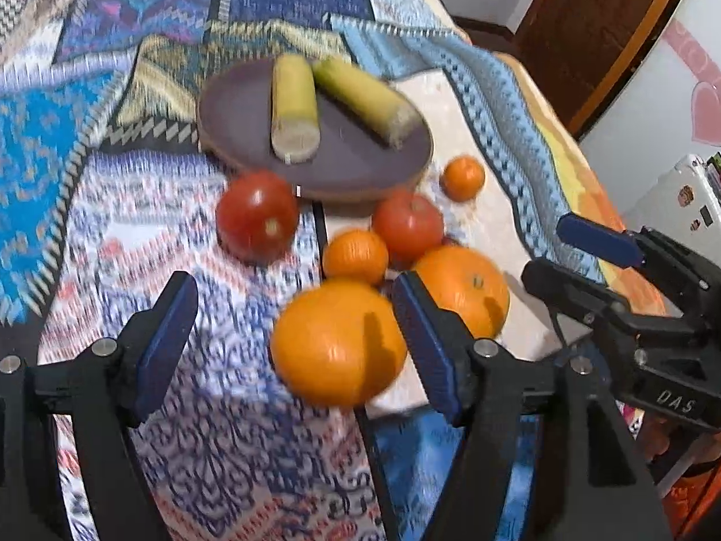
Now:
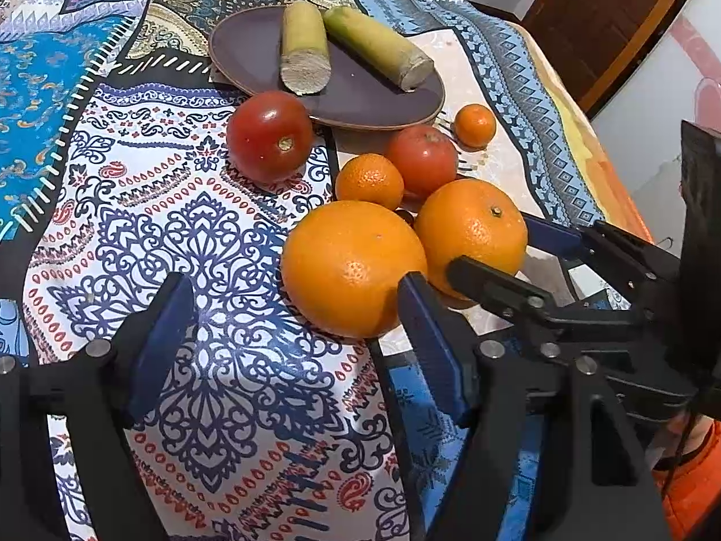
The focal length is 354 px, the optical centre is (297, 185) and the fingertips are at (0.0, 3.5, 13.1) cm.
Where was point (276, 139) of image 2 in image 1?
[263, 221]
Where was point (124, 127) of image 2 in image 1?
[119, 201]
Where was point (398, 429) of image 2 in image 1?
[381, 482]
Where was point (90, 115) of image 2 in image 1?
[85, 188]
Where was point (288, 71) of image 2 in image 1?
[277, 136]
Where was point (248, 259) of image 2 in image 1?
[241, 335]
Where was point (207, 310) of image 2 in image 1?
[205, 384]
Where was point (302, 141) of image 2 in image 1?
[288, 220]
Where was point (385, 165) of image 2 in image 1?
[369, 241]
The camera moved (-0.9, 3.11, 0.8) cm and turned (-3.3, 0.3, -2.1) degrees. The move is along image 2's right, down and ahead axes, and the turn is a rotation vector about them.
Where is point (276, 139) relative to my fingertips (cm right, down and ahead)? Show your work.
In image 1: (263, 221)
Lens distortion: small
Without the rotation = (263, 221) rotated by (3.3, -0.3, 2.1) degrees = (260, 199)
Disparity in y = 199 - 139 = 60 px
Pixels from centre = 199 - 185 = 14 px
Depth = (focal length * move down - pixels from centre * move ahead) / disparity = (354 * 3.11 - 14 * 0.8) / 60 = (1100.94 - 11.2) / 60 = 1089.74 / 60 = 18.2 cm
Right of the camera = (x - centre x) * depth / focal length = (276 - 297) * 18.2 / 354 = -1.1 cm
Down from the camera = (y - centre y) * depth / focal length = (139 - 185) * 18.2 / 354 = -2.4 cm
From the fingertips = (right, down, depth) - fingertips = (-1.1, -2.4, 18.2) - (0.0, 3.5, 13.1) = (-1.1, -5.9, 5.1) cm
Is that point where the fingertips would close? no
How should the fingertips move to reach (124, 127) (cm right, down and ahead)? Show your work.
In image 1: (119, 201)
Lens distortion: too large to triangulate
Depth: about 20.9 cm
Right of the camera: about -11.2 cm
Down from the camera: about -3.8 cm
From the fingertips = (right, down, depth) - fingertips = (-11.2, -3.8, 20.9) - (0.0, 3.5, 13.1) = (-11.2, -7.3, 7.8) cm
Is that point where the fingertips would close? no
